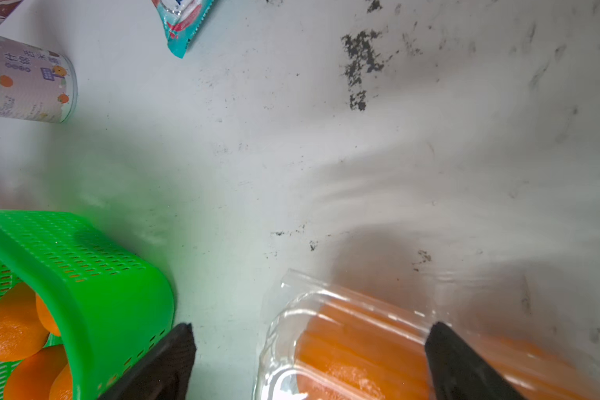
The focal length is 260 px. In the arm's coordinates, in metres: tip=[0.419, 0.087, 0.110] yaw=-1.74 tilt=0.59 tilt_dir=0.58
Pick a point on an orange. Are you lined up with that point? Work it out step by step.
Orange: at (13, 335)
Spot straight below the gripper: (369, 260)
Error right in the image ≈ -0.343 m
Error up in the image ≈ -0.097 m
Image right, in the arm's axes = (cos(yaw), sin(yaw)) = (cos(-1.74), sin(-1.74)) = (-0.168, -0.986)
Image up, in the arm's axes = (-sin(yaw), cos(yaw)) = (0.986, -0.168)
Move = error right × image right + error up × image up = -0.343 × (-0.168, -0.986) + (-0.097) × (0.986, -0.168) = (-0.038, 0.354) m
Goal = tip + move = (0.419, 0.087) + (-0.038, 0.354) = (0.381, 0.441) m
Length of the move = √((-0.038)² + 0.354²) = 0.356 m
Lined up (within 0.02 m)? 0.356 ≥ 0.02, so no
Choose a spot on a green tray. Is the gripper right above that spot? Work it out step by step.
Green tray: at (107, 295)
Spot straight below the gripper: (369, 260)
Error right in the image ≈ -0.179 m
Error up in the image ≈ -0.029 m
Image right, in the arm's axes = (cos(yaw), sin(yaw)) = (cos(-1.74), sin(-1.74)) = (-0.168, -0.986)
Image up, in the arm's axes = (-sin(yaw), cos(yaw)) = (0.986, -0.168)
Move = error right × image right + error up × image up = -0.179 × (-0.168, -0.986) + (-0.029) × (0.986, -0.168) = (0.001, 0.181) m
Goal = tip + move = (0.419, 0.087) + (0.001, 0.181) = (0.420, 0.268) m
Length of the move = √(0.001² + 0.181²) = 0.181 m
Lined up (within 0.02 m)? 0.181 ≥ 0.02, so no
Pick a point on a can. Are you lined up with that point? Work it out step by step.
Can: at (18, 82)
Spot straight below the gripper: (369, 260)
Error right in the image ≈ -0.322 m
Error up in the image ≈ 0.136 m
Image right, in the arm's axes = (cos(yaw), sin(yaw)) = (cos(-1.74), sin(-1.74)) = (-0.168, -0.986)
Image up, in the arm's axes = (-sin(yaw), cos(yaw)) = (0.986, -0.168)
Move = error right × image right + error up × image up = -0.322 × (-0.168, -0.986) + 0.136 × (0.986, -0.168) = (0.188, 0.295) m
Goal = tip + move = (0.419, 0.087) + (0.188, 0.295) = (0.607, 0.382) m
Length of the move = √(0.188² + 0.295²) = 0.350 m
Lined up (within 0.02 m)? 0.350 ≥ 0.02, so no
